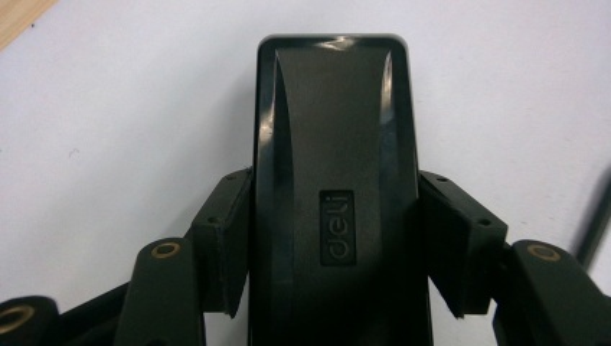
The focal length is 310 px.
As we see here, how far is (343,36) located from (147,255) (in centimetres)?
7.7

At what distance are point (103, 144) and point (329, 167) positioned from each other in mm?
106

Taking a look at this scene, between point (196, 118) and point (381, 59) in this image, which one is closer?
point (381, 59)

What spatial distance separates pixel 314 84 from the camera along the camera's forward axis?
0.09 m

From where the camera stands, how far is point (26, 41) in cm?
14.8

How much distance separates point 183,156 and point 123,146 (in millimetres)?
27

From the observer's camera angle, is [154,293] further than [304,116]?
No

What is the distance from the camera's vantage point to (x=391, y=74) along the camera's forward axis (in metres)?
0.09

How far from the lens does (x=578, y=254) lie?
0.383ft

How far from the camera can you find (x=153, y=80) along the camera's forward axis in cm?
14.1

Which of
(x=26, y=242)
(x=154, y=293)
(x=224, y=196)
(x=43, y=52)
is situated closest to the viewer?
(x=154, y=293)

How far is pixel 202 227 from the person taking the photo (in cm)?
6.4

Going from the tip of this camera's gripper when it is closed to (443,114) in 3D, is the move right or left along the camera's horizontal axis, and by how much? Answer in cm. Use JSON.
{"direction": "right", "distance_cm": 5.0}

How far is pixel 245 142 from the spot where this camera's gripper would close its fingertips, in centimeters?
4.5

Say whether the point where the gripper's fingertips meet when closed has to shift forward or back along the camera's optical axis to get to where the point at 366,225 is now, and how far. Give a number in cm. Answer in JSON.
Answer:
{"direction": "back", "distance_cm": 3.5}

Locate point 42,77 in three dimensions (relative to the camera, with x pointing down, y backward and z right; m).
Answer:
(-0.044, -0.142, -0.121)

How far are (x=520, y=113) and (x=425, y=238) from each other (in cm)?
9.2

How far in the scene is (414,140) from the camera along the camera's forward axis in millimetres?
85

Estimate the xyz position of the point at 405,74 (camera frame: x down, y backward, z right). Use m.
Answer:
(-0.028, -0.089, 0.029)

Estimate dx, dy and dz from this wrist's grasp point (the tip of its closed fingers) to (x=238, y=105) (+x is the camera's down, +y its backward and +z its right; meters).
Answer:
(-0.037, -0.023, -0.039)

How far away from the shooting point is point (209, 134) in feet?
0.44

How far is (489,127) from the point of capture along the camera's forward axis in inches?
5.21

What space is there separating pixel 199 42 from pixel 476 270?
0.467ft

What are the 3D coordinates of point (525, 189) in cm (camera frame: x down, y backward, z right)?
(0.7, -12.6, 8.9)

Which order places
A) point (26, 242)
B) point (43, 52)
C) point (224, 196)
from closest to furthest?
point (224, 196) < point (26, 242) < point (43, 52)

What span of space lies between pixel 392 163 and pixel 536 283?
4.0 centimetres

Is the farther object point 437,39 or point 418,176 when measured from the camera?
point 437,39
